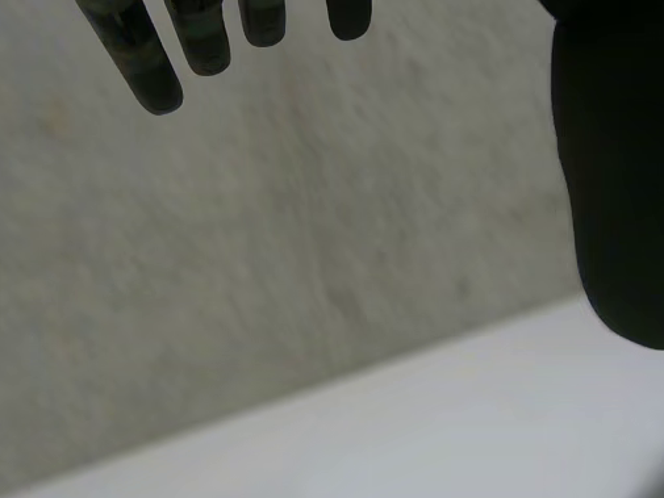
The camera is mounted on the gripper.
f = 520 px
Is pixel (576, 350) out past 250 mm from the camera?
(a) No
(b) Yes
(b)
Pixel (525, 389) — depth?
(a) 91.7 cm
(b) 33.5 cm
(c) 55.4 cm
(c)
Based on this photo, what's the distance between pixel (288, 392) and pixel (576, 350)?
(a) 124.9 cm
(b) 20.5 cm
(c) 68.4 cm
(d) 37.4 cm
(d)
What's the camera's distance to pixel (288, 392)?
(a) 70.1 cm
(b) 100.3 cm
(a)
